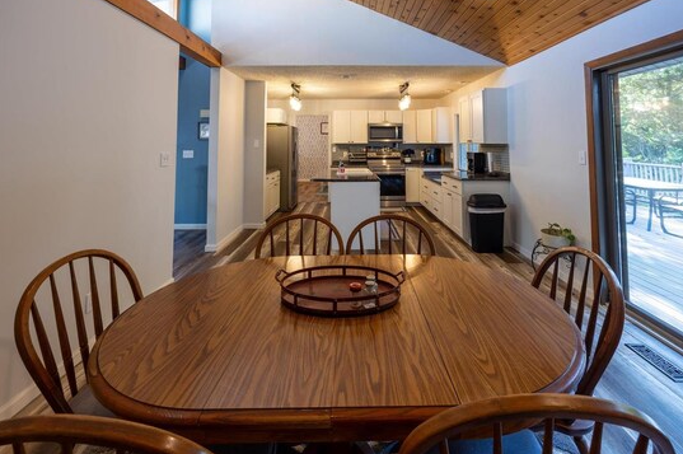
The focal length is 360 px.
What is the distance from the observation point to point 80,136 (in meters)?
2.18

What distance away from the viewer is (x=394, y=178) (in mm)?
7455

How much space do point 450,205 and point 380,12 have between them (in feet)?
8.96

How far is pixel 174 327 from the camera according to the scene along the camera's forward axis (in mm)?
1044

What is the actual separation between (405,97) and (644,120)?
3512 millimetres

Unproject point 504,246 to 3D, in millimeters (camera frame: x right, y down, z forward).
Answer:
(2110, 245, 4606)

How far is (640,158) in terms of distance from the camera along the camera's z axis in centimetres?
253

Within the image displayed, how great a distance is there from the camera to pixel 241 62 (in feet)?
15.1

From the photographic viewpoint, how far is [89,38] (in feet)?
7.31

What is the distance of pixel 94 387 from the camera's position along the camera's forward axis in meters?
0.79

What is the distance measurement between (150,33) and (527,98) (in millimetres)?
3715

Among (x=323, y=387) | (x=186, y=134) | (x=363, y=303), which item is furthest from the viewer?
(x=186, y=134)

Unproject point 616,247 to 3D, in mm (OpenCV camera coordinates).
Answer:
(2182, 161, 2788)

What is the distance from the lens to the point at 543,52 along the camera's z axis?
3.56m

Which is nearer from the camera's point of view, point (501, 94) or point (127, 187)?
point (127, 187)

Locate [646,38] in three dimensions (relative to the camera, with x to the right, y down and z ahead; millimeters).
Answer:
(2025, -1247, 2289)

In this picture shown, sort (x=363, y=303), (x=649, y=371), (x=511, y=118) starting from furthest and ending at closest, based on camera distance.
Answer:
(x=511, y=118), (x=649, y=371), (x=363, y=303)

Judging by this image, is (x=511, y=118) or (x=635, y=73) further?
(x=511, y=118)

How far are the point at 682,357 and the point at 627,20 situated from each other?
2.26m

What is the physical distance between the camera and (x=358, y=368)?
0.82 metres

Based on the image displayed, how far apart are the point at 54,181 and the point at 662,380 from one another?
3.41m

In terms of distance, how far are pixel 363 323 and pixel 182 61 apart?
19.2 ft

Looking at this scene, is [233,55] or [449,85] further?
[449,85]
